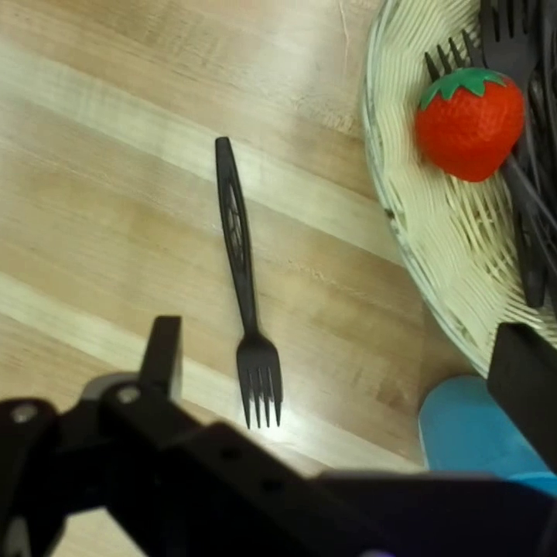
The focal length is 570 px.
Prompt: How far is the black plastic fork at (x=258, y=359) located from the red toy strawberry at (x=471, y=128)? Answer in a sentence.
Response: The 3D distance between the black plastic fork at (x=258, y=359) and the red toy strawberry at (x=471, y=128) comes to 17.0 cm.

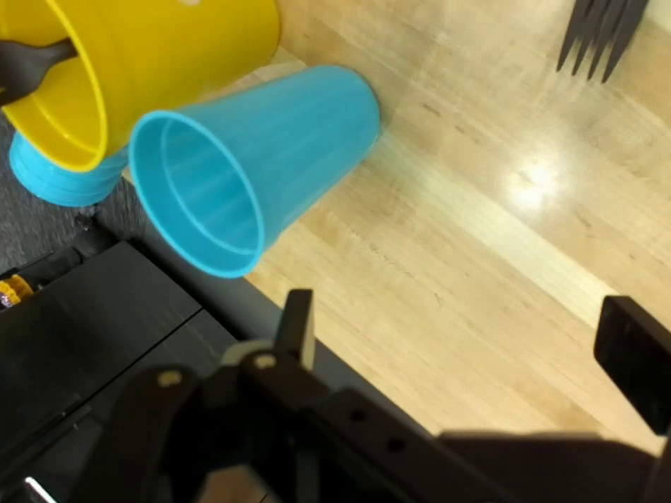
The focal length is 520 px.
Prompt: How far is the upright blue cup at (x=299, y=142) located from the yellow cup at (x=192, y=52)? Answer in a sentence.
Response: The 3D distance between the upright blue cup at (x=299, y=142) and the yellow cup at (x=192, y=52) comes to 7.0 cm.

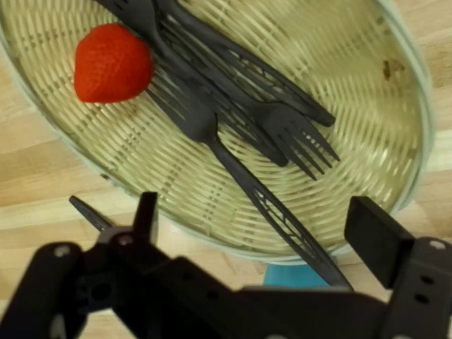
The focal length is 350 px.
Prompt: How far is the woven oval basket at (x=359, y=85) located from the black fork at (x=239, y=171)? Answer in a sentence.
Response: The 3D distance between the woven oval basket at (x=359, y=85) and the black fork at (x=239, y=171) comes to 8.2 cm.

